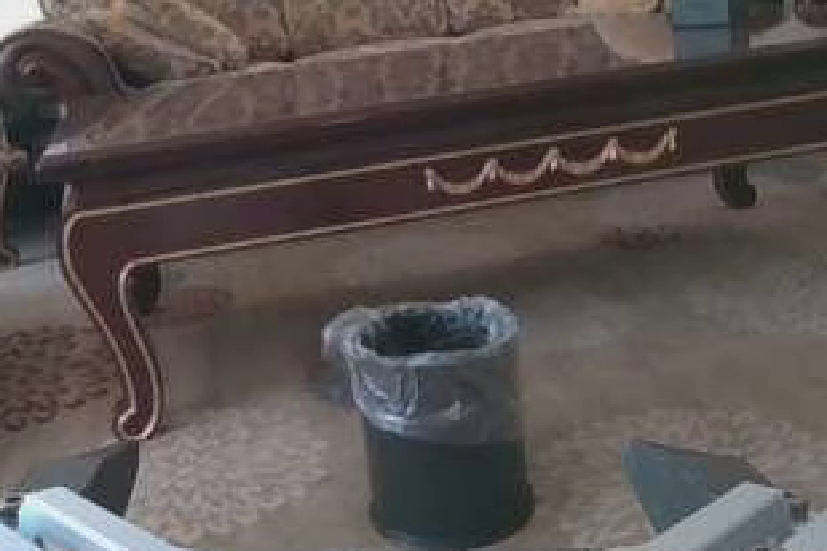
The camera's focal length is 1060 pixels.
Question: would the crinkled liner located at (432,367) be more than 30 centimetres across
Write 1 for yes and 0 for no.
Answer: 0

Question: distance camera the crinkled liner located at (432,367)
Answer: It's roughly 129.7 centimetres from the lens.

